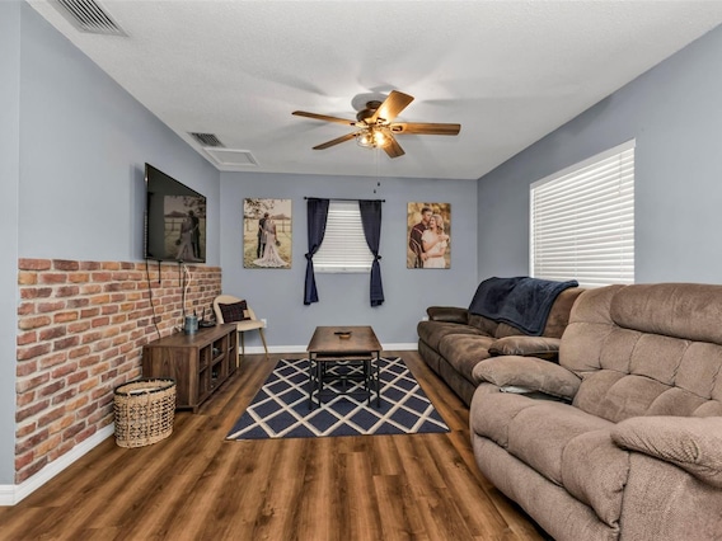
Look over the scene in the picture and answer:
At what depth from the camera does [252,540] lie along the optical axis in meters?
1.57

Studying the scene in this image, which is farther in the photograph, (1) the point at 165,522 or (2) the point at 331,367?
(2) the point at 331,367

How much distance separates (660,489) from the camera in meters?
1.09

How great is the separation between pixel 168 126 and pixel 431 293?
12.6 feet

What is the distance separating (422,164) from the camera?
4.56 meters

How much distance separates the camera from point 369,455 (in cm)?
227

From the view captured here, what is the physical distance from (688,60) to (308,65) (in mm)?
2358

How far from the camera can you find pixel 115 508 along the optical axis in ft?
5.96

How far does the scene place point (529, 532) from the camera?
1.57 metres

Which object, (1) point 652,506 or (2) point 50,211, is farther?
(2) point 50,211

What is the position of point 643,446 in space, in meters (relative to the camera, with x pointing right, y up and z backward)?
(0.92, -0.57, -1.11)

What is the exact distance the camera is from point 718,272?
1905mm

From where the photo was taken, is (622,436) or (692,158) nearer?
(622,436)

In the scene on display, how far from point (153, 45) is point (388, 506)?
2972 millimetres

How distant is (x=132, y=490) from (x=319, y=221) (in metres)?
3.68

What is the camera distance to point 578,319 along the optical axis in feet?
7.21

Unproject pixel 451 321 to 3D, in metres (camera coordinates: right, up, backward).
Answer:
(1.16, -0.65, -4.46)

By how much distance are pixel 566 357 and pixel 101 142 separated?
338cm

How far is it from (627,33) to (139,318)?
387cm

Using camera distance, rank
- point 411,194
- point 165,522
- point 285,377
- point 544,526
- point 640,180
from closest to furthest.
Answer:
point 544,526 → point 165,522 → point 640,180 → point 285,377 → point 411,194

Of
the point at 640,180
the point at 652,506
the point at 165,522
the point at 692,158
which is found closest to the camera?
the point at 652,506

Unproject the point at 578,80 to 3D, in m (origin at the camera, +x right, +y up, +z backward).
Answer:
(1.57, 1.37, -2.49)

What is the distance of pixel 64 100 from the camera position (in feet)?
7.23
